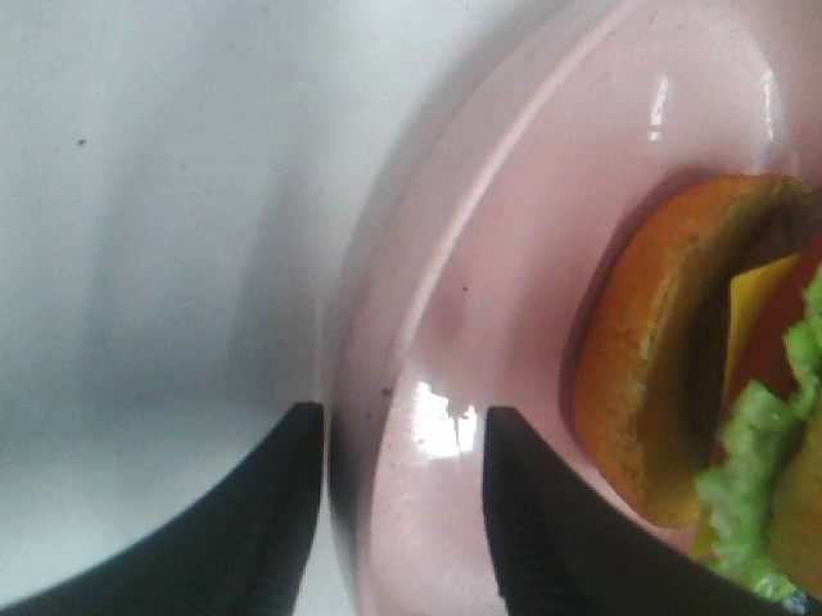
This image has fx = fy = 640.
Query: Identify the one nearer the gripper fingertips: the pink plate at <513, 256> or the burger at <680, 372>.
(A) the burger (B) the pink plate
Result: B
